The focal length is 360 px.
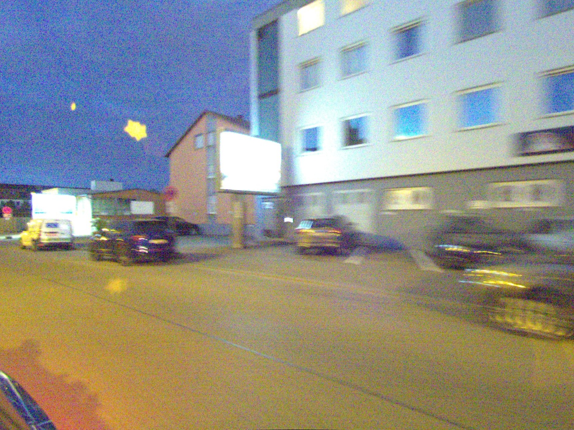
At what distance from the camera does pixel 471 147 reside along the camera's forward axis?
13.2 m

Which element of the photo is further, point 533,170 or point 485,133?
point 485,133

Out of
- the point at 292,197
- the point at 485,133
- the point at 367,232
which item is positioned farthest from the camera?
the point at 292,197

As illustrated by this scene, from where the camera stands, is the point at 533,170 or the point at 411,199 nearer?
the point at 533,170

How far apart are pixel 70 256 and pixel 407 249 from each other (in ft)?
47.9

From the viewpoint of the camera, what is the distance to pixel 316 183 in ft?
60.7

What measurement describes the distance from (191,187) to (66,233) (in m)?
14.0

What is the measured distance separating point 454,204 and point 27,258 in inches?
689

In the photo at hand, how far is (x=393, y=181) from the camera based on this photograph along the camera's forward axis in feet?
51.1

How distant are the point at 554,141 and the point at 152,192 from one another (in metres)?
41.9

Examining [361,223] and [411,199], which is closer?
[411,199]

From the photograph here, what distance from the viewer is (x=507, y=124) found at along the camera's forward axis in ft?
40.6

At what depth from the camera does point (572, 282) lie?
4.34 metres

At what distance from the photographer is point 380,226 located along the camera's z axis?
52.5 ft

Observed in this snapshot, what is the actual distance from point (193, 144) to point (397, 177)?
2293 centimetres

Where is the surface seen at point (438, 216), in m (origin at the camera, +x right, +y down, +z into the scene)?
(5.16, 0.04, 11.99)

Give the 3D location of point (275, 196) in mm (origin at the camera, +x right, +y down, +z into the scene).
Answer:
(-647, -1020, 20800)

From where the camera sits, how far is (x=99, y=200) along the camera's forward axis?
4638 cm

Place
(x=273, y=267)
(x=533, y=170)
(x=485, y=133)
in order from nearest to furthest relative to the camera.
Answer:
(x=273, y=267) → (x=533, y=170) → (x=485, y=133)

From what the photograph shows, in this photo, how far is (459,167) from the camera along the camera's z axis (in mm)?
13657

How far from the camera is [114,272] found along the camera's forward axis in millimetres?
10742

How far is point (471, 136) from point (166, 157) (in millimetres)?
30304

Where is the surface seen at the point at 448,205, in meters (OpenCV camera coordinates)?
(6.42, -0.36, 13.94)
